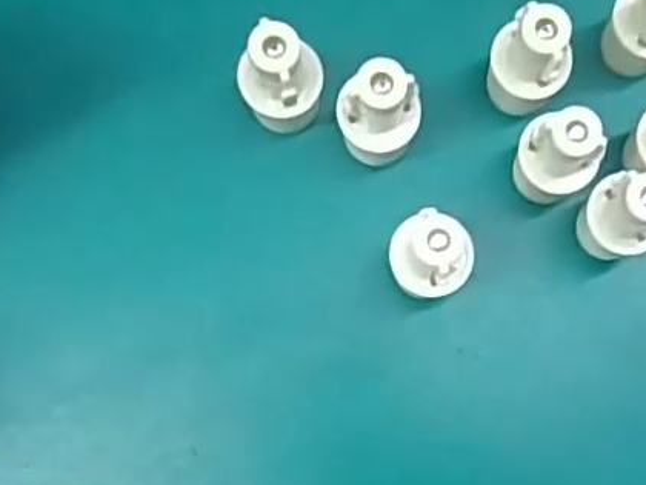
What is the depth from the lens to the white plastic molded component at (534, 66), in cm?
26.3
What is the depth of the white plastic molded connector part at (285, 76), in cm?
25.6
